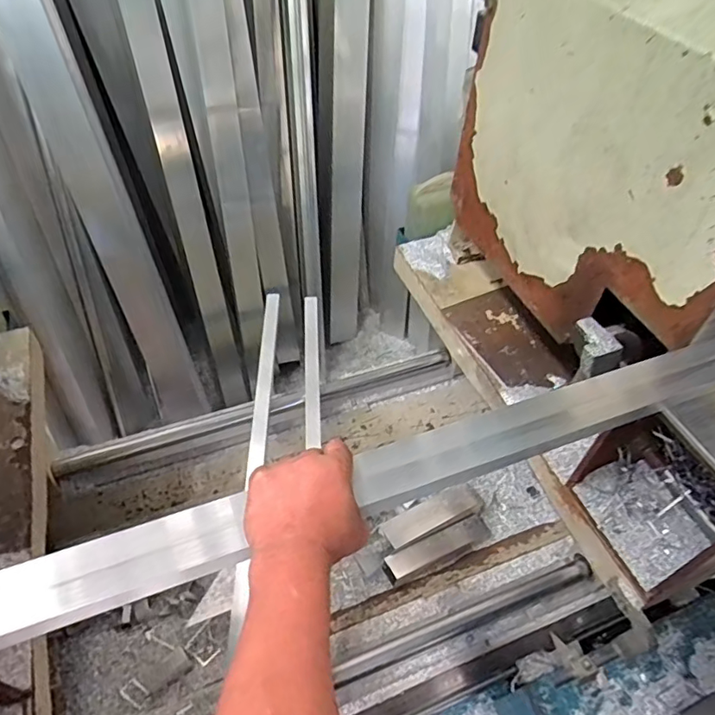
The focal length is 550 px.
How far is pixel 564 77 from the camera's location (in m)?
0.663

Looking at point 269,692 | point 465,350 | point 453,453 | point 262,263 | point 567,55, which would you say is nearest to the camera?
point 269,692

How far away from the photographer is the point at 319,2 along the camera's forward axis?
4.537 ft

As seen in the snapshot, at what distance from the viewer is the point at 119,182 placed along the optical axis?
1.166 metres

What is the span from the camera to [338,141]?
4.888ft

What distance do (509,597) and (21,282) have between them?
1.161 metres

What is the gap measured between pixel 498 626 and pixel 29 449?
739 millimetres

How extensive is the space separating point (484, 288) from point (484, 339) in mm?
127

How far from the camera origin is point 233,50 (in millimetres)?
1165

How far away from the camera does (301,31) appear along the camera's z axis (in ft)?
4.101

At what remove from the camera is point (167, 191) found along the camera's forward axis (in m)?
1.266

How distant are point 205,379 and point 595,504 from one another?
1214mm

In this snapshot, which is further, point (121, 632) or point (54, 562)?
point (121, 632)

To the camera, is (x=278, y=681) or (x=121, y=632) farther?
(x=121, y=632)

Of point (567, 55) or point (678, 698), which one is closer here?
point (567, 55)

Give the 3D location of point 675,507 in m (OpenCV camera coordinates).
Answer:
(0.435, 0.205, 0.746)

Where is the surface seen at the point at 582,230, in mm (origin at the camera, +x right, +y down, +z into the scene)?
(292, -164, 707)

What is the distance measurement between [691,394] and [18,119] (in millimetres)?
1304

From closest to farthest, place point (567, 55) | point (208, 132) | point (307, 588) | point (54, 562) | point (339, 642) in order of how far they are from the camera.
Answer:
point (307, 588)
point (54, 562)
point (567, 55)
point (339, 642)
point (208, 132)

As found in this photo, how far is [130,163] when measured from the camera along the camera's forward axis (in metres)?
1.389

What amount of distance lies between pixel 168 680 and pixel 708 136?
90.9 centimetres

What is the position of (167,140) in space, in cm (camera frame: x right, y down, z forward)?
(-42.1, -48.0, 120.6)

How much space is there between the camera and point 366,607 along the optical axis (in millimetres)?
841
